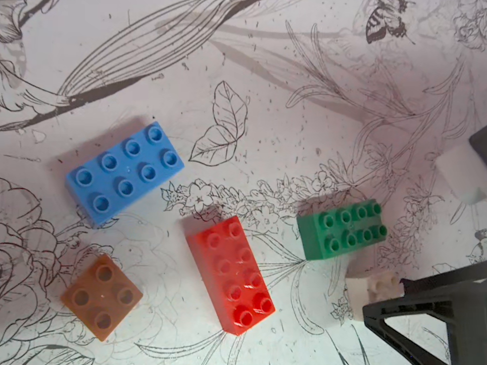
> Scrolling through this picture from its upper end, which of the small orange-brown studded plastic brick near <104, 295> or the blue brick near <127, 171> do you come across first?
the blue brick
> Which image half, left or right, should the arm drop a lid in so it shares a side with the small orange-brown studded plastic brick near <104, 295>?
left
> Looking from the bottom of the picture upward, is the blue brick near <127, 171> seen earlier than the small orange-brown studded plastic brick near <104, 295>?
no
> If you guide a person sharing the camera's view toward the blue brick near <127, 171> by clock directions, with 12 straight ahead, is it closer to 3 o'clock or 9 o'clock?
9 o'clock
